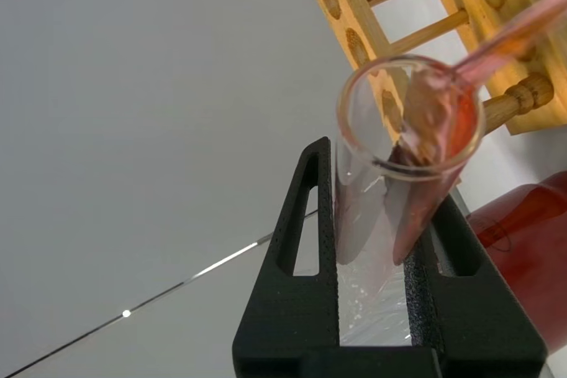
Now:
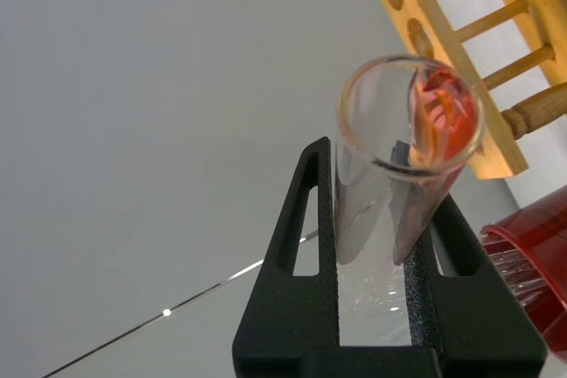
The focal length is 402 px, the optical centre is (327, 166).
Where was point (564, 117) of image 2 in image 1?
[503, 128]
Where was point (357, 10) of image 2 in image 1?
[310, 12]
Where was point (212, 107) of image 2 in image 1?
[158, 108]
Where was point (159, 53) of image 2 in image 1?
[101, 50]
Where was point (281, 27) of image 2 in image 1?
[232, 27]
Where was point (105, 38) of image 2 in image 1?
[42, 32]
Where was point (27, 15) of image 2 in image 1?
out of view
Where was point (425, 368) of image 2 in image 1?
on the gripper
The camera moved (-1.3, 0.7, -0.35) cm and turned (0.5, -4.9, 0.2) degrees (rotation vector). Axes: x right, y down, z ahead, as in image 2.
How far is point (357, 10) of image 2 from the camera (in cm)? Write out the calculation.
Same point in image 1: (310, 12)
Lens distortion: small
Corrected for the turn = (310, 12) rotated by (-0.5, 4.9, -0.2) degrees = (344, 16)
Shift in x = 344 - 357 = -13 px
Pixels from centre = 344 - 327 = 17 px
Depth = (focal length · move right - pixels from centre · move ahead) / shift = (402 · (-1.3) - 17 · (-0.35)) / (-13) = (-522.6 - (-5.95)) / (-13) = -516.65 / (-13) = 39.7 cm
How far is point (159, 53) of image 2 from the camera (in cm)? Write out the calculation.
Same point in image 1: (101, 50)
Lens distortion: small
Corrected for the turn = (101, 50) rotated by (-0.5, 4.9, -0.2) degrees = (144, 59)
Shift in x = 144 - 159 = -15 px
Pixels from centre = 144 - 327 = -183 px
Depth = (focal length · move right - pixels from centre · move ahead) / shift = (402 · (-1.3) - (-183) · (-0.35)) / (-15) = (-522.6 - 64.05) / (-15) = -586.65 / (-15) = 39.1 cm
